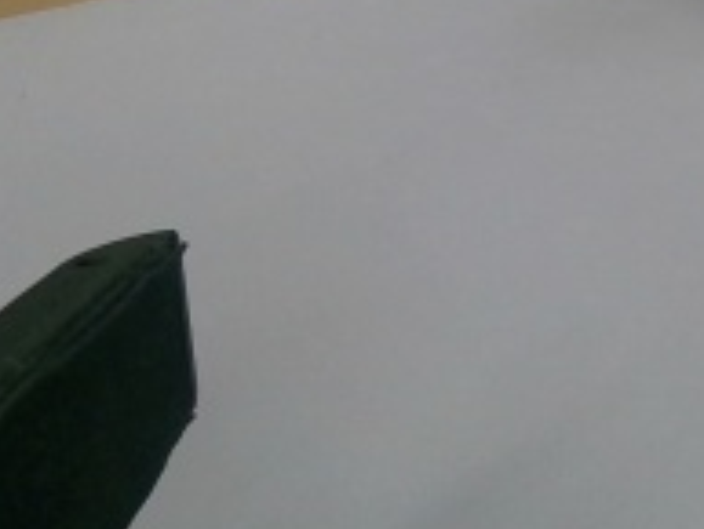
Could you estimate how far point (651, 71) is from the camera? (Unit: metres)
about 0.335 metres
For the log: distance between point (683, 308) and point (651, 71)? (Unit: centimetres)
about 14.8 centimetres
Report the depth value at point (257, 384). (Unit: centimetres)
about 21.6 centimetres
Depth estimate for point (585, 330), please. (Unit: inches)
about 8.9 inches
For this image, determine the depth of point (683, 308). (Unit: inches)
about 9.1 inches
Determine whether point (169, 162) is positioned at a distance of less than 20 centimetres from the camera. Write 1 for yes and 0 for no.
0
